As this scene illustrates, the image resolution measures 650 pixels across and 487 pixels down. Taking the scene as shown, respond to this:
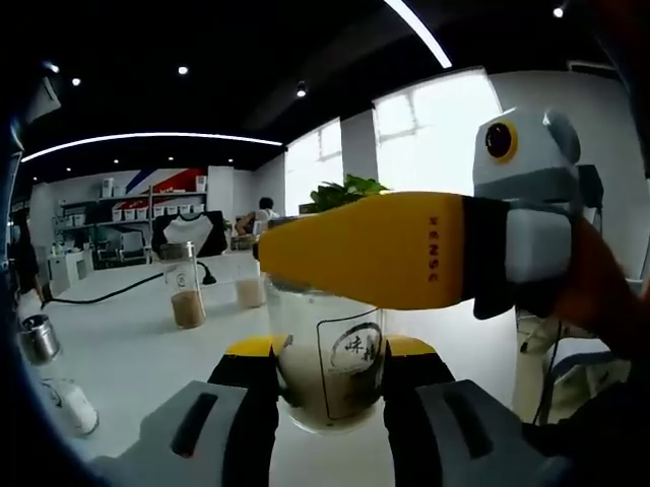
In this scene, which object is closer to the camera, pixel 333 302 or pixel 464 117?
pixel 333 302

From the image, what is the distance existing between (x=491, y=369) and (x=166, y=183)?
5500 mm

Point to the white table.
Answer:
[133,355]

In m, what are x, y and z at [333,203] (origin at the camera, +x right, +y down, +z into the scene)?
(0.006, -0.175, 0.952)

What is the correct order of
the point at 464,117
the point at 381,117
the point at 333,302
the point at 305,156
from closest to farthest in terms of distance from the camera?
the point at 333,302 → the point at 464,117 → the point at 381,117 → the point at 305,156

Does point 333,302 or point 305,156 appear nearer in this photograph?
point 333,302

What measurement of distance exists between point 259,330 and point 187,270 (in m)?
0.129

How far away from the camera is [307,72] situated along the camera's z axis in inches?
81.78

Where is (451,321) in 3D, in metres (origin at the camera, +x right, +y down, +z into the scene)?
(0.164, 0.109, 0.246)

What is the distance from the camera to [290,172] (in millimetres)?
4157

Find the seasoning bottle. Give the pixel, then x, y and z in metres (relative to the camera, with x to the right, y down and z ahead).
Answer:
(325, 367), at (-0.002, 0.043, 0.064)

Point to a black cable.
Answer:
(99, 299)

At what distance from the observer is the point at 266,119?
3.178m

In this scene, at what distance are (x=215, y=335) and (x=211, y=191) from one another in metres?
5.021

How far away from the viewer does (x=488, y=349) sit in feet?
0.531

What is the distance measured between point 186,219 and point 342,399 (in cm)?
128.8

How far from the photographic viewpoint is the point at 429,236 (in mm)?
40

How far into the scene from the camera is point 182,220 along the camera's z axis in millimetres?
1007

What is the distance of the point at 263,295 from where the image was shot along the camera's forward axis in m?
0.347

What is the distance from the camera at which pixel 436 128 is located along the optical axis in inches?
80.27
